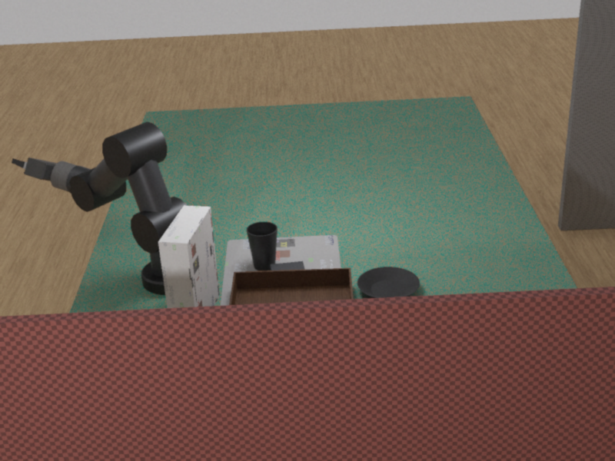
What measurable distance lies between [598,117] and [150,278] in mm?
1976

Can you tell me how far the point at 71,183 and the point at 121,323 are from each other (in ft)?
3.492

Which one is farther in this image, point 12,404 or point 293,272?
point 293,272

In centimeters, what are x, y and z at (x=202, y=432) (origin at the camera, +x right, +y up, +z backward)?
(-16.4, -31.6, -140.1)

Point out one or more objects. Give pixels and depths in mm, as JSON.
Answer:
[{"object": "plate", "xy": [388, 282], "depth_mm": 2075}]

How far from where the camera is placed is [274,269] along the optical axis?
210.4 centimetres

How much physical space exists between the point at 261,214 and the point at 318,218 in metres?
0.157

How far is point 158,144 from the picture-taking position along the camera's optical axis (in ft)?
6.559

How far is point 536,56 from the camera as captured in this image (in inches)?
217.90

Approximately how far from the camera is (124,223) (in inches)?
94.76

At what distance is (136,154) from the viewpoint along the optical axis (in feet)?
6.418

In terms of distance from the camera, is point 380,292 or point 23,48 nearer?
point 380,292

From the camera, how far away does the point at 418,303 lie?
1299 mm

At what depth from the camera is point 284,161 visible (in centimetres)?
272.7

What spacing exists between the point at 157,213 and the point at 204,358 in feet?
2.409

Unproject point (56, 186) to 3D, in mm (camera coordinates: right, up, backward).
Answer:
(-649, 114, -2313)

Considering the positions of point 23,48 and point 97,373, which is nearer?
point 97,373

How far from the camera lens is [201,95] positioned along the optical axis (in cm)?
514.7
